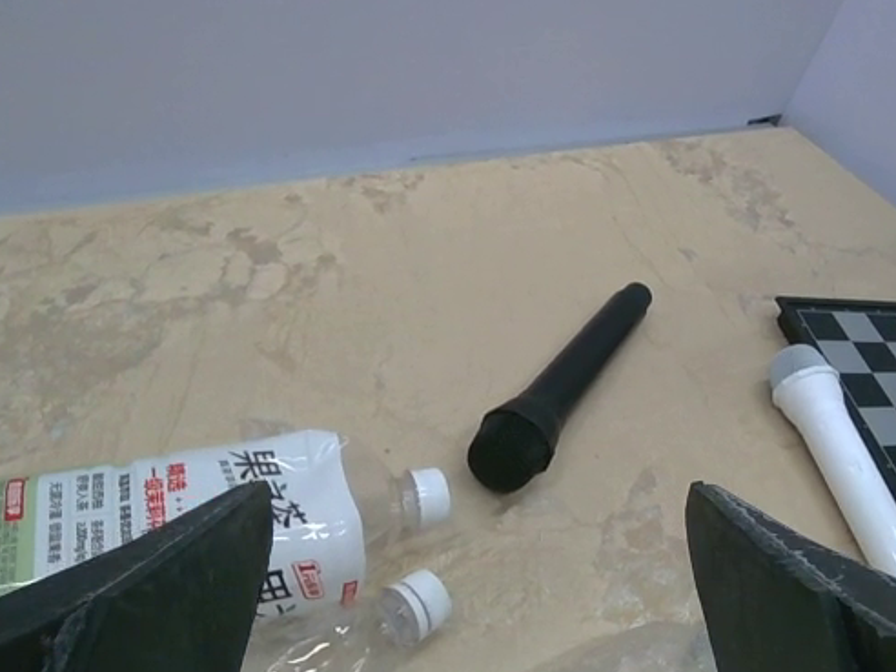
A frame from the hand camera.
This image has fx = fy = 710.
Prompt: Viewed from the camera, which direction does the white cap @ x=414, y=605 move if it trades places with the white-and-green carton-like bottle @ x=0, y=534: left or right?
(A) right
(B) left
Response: (B)

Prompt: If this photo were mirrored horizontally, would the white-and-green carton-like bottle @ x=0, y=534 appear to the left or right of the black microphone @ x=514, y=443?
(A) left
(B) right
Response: (B)

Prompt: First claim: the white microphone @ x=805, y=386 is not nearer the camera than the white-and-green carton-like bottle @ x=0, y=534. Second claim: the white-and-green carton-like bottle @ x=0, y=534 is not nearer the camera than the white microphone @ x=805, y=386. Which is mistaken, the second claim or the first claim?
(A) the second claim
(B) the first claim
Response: (A)

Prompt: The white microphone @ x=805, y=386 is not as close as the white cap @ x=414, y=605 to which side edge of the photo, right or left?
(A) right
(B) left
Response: (B)

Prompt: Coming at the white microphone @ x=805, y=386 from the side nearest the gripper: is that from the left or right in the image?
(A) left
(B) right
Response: (A)

